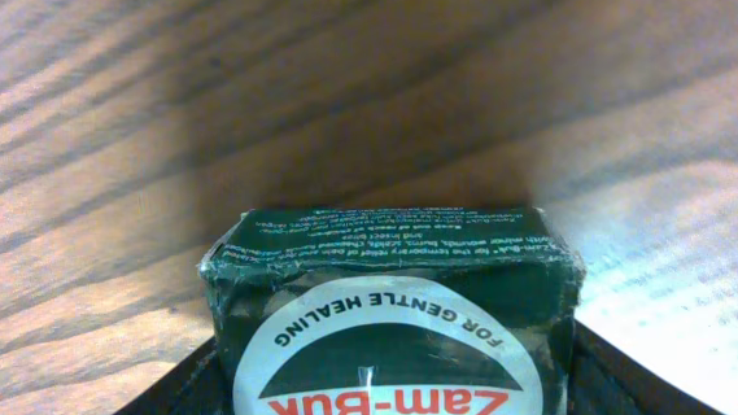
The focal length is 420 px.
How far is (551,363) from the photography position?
0.229 feet

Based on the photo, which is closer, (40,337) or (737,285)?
(737,285)

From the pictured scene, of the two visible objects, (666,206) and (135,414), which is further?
(666,206)

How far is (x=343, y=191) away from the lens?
9.3 cm

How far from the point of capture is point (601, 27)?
76 millimetres

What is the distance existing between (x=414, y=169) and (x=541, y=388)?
1.86 inches

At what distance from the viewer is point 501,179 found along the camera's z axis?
87 mm

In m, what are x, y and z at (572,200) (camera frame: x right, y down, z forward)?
(0.043, -0.002, 0.087)

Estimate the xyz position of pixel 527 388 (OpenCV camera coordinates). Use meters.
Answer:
(0.027, 0.030, 0.070)

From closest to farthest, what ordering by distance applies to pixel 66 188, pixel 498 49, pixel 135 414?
pixel 135 414
pixel 498 49
pixel 66 188

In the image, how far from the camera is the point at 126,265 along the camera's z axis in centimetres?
10.6

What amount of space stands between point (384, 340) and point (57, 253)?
89 mm

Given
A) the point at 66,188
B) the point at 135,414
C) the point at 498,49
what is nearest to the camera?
the point at 135,414

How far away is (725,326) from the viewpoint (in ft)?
0.298

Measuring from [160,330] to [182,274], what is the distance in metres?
0.018

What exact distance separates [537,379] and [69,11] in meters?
0.116

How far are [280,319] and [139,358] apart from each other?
0.068 meters

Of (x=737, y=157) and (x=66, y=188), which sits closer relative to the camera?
(x=737, y=157)

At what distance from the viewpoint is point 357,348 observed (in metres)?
0.070

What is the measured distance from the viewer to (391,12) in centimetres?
8.0

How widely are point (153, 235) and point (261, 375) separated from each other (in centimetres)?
4.9

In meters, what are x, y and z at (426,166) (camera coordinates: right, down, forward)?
(0.012, -0.009, 0.089)

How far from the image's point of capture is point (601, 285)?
0.301 feet
